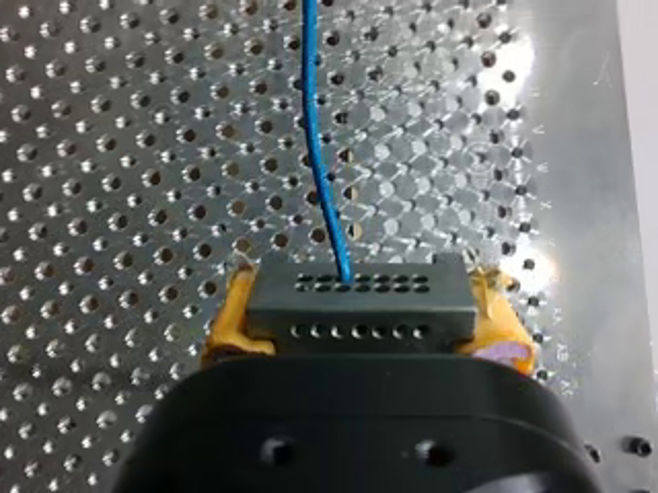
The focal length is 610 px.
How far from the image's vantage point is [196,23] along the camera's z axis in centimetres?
32.3

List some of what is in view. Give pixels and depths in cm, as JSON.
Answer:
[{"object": "connector", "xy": [356, 302], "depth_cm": 11.7}]

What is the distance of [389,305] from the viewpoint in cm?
11.6

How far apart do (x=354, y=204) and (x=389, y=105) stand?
5.5 centimetres

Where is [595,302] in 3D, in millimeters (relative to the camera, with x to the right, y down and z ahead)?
(144, 31, 328)

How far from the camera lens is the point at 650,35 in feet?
1.120

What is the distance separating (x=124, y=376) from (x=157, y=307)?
0.040 m

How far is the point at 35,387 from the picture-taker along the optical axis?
0.326m

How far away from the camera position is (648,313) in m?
0.350

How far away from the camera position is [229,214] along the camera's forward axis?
325 mm

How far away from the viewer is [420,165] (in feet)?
1.067

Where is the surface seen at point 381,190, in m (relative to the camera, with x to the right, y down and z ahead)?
(0.028, -0.030, 0.327)

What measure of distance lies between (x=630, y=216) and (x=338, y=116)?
167 millimetres

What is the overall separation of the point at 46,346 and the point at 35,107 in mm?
122

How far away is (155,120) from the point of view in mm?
324
